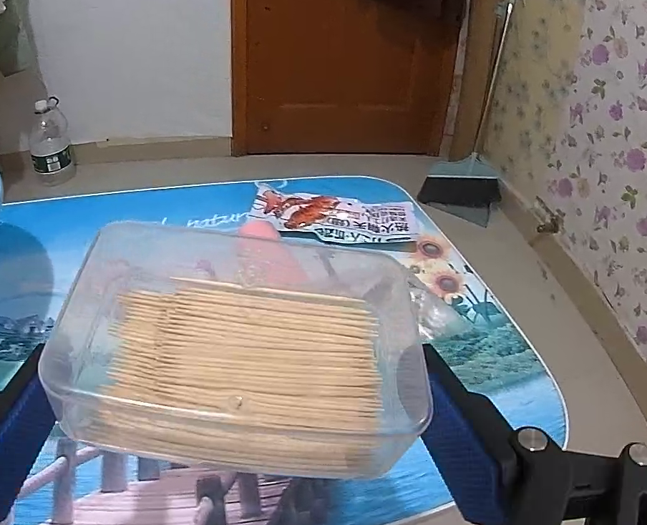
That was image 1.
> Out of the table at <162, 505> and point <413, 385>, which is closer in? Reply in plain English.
The nearer one is point <413, 385>.
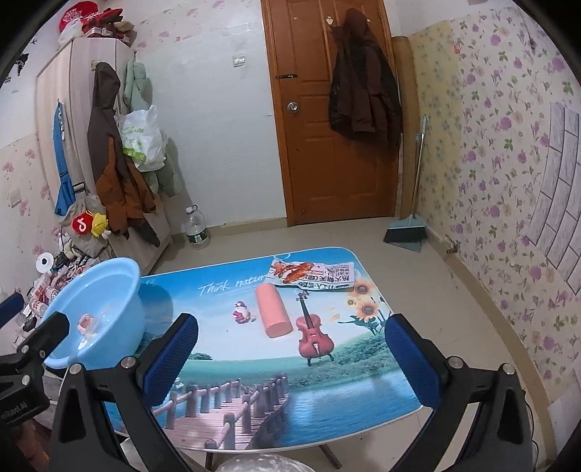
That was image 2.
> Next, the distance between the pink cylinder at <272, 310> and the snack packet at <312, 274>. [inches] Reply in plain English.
roughly 4.7 inches
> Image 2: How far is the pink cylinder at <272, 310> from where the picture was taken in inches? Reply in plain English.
About 11.7 inches from the camera.
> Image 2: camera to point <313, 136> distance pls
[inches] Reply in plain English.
Roughly 54.8 inches from the viewpoint.
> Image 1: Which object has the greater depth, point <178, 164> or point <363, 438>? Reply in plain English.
The more distant is point <178, 164>.
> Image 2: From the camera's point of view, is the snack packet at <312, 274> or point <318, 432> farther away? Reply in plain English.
The snack packet at <312, 274>.
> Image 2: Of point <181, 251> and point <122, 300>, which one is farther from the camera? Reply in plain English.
The farther one is point <181, 251>.
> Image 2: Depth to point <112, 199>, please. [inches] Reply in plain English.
Depth: 33.5 inches.
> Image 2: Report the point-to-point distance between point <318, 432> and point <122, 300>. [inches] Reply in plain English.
It comes to 16.1 inches.
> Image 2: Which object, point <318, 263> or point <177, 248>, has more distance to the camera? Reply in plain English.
The more distant is point <177, 248>.
